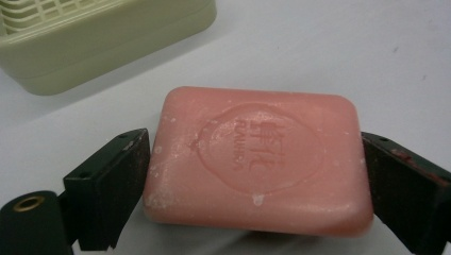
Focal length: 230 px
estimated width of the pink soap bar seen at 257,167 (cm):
5
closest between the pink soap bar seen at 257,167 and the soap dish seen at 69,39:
pink soap bar
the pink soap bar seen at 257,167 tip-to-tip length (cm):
7
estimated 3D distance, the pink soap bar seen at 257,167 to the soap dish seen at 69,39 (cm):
11
